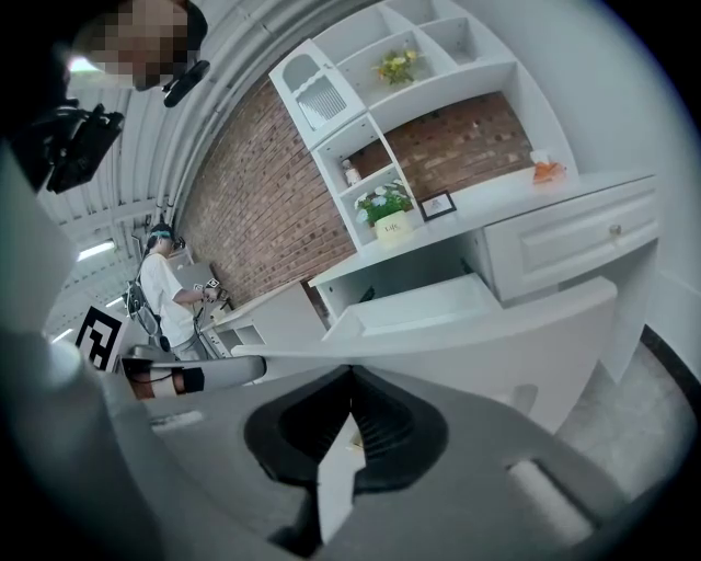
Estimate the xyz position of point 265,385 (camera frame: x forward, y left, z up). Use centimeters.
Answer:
(7.7, 4.8, -5.7)

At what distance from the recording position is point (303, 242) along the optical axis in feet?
3.891

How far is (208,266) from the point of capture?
1.816 metres

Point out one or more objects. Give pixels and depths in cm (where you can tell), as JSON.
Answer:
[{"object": "shut side drawer", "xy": [569, 247]}, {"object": "flower pot", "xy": [387, 214], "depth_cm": 51.0}]

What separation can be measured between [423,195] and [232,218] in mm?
1691

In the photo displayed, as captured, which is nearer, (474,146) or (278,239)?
(474,146)

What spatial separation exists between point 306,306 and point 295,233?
1.796ft

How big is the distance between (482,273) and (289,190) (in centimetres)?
123.4

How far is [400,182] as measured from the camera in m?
0.477

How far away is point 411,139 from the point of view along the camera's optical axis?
68.8cm

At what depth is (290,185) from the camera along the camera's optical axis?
41.20 inches

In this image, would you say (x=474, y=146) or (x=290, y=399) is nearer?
(x=290, y=399)

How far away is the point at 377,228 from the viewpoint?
53.6 cm

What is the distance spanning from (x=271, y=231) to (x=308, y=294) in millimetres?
609

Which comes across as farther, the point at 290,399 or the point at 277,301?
the point at 277,301

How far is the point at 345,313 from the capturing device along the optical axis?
44.3 cm

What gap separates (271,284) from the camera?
149.6 centimetres

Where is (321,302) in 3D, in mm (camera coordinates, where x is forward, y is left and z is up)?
(1325, 244, -172)
